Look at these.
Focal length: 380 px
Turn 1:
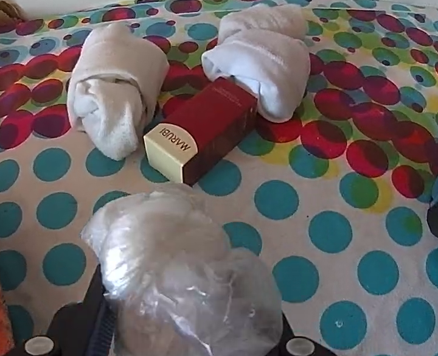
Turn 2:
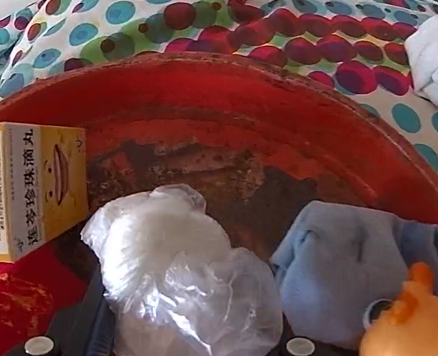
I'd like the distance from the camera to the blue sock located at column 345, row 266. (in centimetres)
~14.2 cm
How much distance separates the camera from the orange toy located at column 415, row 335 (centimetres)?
~11.4 cm
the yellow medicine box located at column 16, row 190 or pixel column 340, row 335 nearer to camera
the yellow medicine box located at column 16, row 190
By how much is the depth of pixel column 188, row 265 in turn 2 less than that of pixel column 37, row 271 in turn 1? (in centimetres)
7.7 cm
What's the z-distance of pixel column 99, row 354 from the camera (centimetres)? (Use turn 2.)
~7.8 cm
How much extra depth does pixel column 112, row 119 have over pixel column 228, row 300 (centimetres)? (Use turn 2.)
~13.8 cm
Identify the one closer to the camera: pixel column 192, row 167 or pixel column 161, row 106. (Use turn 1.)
pixel column 192, row 167
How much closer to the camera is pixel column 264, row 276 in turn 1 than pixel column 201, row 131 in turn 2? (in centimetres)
12.9 cm
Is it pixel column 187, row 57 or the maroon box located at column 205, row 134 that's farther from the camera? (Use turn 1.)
pixel column 187, row 57
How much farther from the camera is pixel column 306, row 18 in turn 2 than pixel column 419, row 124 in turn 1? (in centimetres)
6.0 cm
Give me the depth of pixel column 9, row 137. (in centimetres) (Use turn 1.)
~21.9 cm
